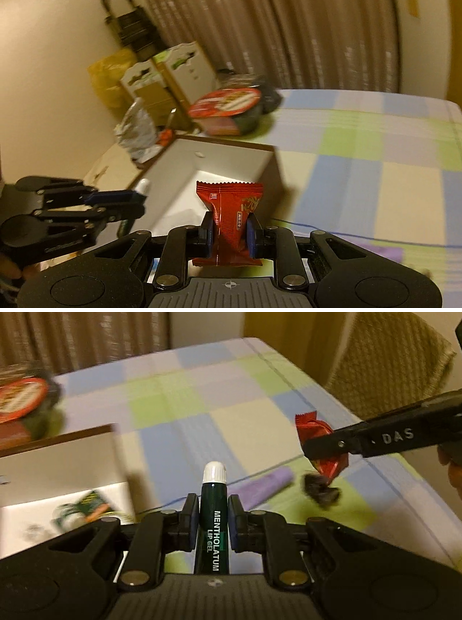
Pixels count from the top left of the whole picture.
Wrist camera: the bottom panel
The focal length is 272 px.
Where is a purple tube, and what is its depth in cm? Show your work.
Position in the image: (263, 489)
Edges: (259, 477), (267, 500)
Apparent size = sqrt((267 - 259)^2 + (500 - 477)^2) = 24 px
True size ≈ 3.6 cm
Distance = focal length * true size / apparent size = 272 * 3.6 / 24 = 40.8 cm
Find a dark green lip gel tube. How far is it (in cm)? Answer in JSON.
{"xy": [214, 515], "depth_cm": 13.4}
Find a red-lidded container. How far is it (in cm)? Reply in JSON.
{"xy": [2, 405], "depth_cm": 37.4}
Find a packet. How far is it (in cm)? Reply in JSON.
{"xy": [307, 427], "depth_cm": 21.3}
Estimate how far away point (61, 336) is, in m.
1.282
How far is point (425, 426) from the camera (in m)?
0.117
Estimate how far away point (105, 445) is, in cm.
33.8
